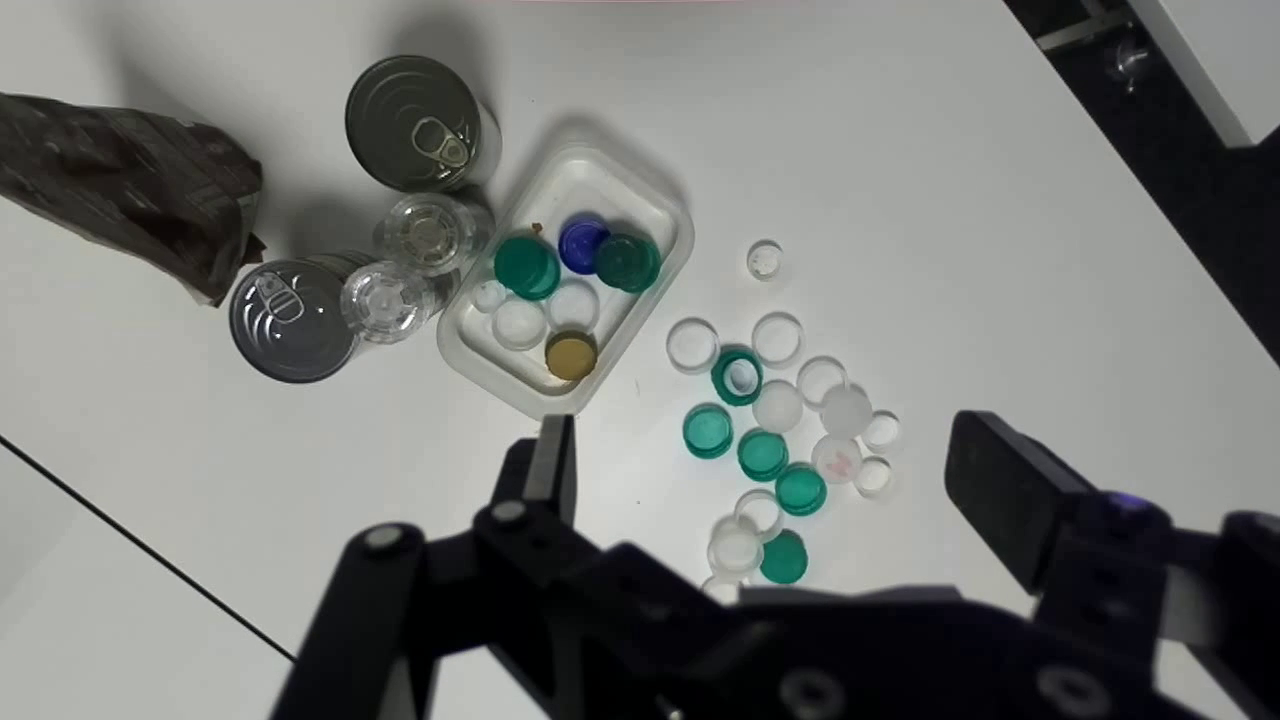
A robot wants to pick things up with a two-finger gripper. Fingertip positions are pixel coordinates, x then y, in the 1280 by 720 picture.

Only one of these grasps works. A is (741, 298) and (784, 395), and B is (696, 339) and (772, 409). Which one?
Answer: B

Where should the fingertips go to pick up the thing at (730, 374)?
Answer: [[706, 401], [765, 346]]

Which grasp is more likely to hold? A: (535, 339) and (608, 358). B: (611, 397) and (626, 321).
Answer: A

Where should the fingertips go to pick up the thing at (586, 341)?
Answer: [[533, 349], [610, 354]]

